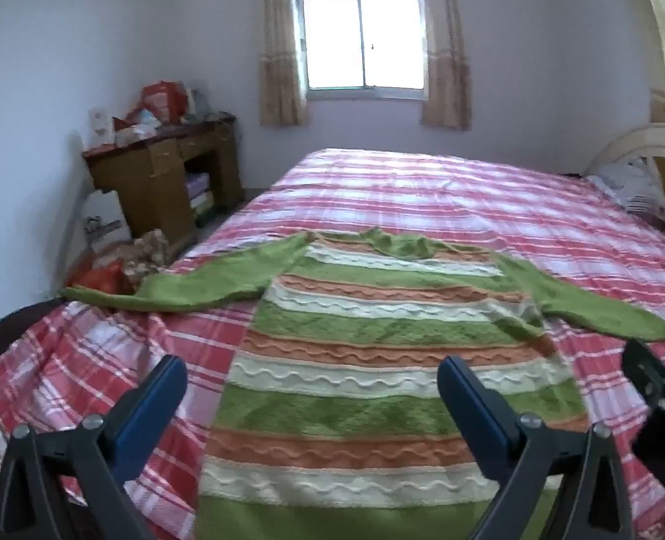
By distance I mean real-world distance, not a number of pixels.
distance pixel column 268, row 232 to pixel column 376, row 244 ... 218 mm
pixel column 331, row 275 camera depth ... 467 mm
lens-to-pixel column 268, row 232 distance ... 595 mm
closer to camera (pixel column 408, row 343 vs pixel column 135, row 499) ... pixel column 135, row 499
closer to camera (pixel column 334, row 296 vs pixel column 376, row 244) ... pixel column 334, row 296
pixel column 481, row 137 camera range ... 1995 mm
